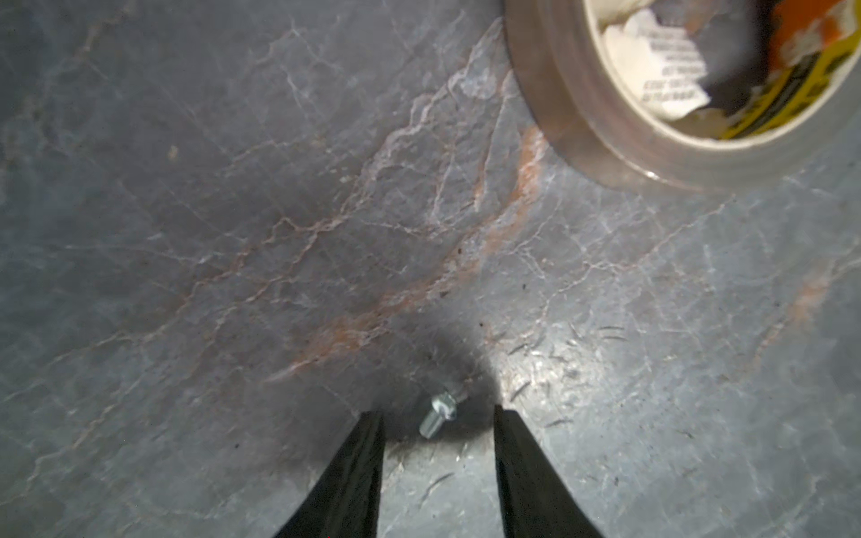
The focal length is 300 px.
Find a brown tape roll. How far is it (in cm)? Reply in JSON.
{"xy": [629, 152], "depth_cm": 7.2}
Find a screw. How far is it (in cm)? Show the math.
Pixel: (444, 404)
Opposite edges: (419, 427), (454, 399)
Span in pixels = √((454 - 419)² + (427 - 399)²) = 45 px
Physical span ≈ 1.4 cm
Depth = focal length · physical span / span in pixels = 300 · 1.4 / 45 = 9.3 cm
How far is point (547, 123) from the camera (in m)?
0.084
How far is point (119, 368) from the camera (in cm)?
8.6
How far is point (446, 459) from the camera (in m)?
0.100
